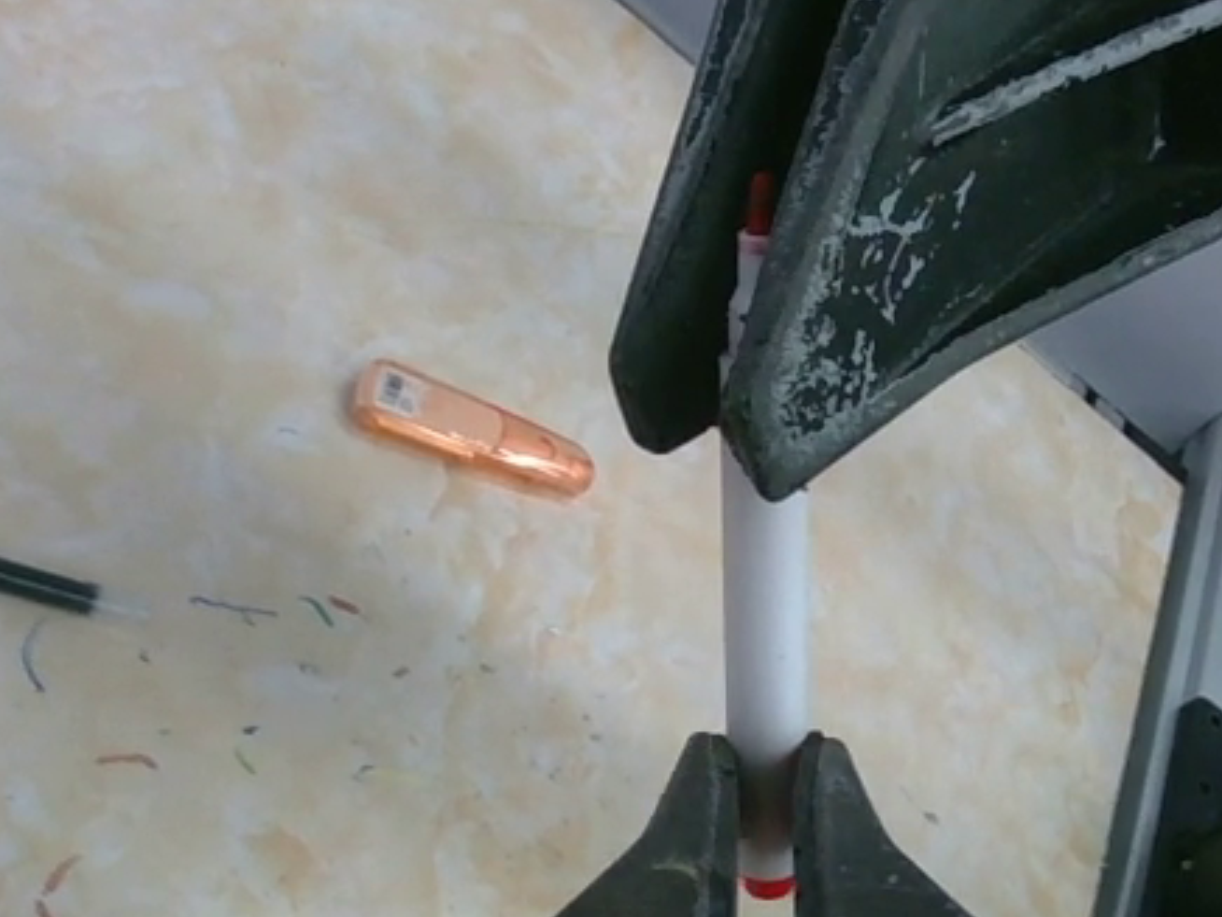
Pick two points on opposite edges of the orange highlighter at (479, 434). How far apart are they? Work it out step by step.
Real span ≈ 8.7 cm
Edges: (354, 384), (591, 479)
Span in the image = √((591 − 354)² + (479 − 384)²) = 255 px
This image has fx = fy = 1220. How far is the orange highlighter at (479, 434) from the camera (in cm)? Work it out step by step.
Distance = focal length × real span ÷ span in the image = 1220 × 8.7 ÷ 255 = 41.6 cm
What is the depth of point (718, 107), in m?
0.114
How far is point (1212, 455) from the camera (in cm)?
69.7
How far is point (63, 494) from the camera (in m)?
0.348
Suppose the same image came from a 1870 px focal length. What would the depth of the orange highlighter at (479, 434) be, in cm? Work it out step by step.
Distance = focal length × real span ÷ span in the image = 1870 × 8.7 ÷ 255 = 63.8 cm
